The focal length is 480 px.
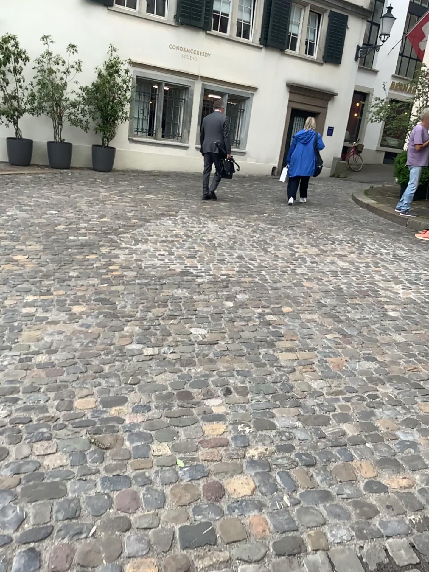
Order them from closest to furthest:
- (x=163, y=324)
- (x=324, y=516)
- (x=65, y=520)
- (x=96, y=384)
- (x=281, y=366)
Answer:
(x=65, y=520) < (x=324, y=516) < (x=96, y=384) < (x=281, y=366) < (x=163, y=324)

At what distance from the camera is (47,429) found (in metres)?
2.07

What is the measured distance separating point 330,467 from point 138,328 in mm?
1585

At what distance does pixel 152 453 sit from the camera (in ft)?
6.44

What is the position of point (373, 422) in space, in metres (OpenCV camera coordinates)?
(0.77, 0.69, 2.30)

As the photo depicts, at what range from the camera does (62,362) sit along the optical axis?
2637 mm

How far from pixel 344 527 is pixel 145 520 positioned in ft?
2.31

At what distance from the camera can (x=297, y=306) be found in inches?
148

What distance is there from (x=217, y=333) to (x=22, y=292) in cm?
153

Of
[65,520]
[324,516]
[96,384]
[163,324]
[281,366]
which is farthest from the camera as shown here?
[163,324]

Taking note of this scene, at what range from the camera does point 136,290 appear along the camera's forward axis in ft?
12.5

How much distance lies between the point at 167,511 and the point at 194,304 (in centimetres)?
204

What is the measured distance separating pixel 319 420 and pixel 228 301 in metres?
1.57

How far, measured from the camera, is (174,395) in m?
2.40

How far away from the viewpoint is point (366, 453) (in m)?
2.07

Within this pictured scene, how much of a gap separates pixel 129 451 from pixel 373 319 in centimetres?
230

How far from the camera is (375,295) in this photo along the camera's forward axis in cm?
417

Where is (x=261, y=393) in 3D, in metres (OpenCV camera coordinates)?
(0.25, 0.59, 2.49)

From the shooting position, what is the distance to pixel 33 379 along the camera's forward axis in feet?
8.01

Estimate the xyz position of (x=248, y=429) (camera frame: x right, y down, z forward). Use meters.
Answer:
(0.16, 0.68, 2.18)

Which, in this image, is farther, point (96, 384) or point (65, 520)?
point (96, 384)

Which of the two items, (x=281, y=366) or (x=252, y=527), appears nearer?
(x=252, y=527)

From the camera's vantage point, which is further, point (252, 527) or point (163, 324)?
point (163, 324)
